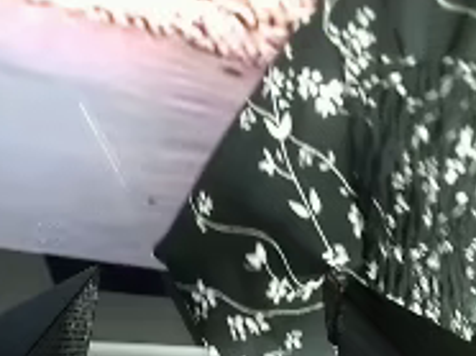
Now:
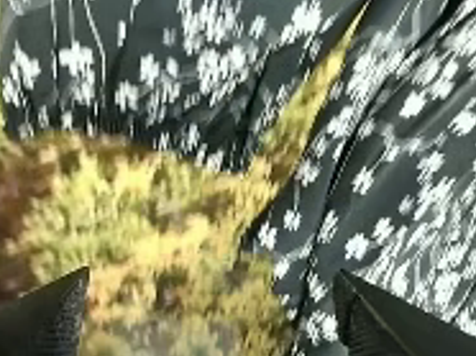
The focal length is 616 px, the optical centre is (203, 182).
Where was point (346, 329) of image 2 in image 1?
on the gripper
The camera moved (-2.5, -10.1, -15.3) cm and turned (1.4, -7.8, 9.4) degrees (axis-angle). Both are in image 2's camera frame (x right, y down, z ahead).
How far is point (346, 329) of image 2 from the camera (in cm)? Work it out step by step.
In image 1: it moves with the camera, so can't triangulate
Depth by eye ≈ 11.4 cm
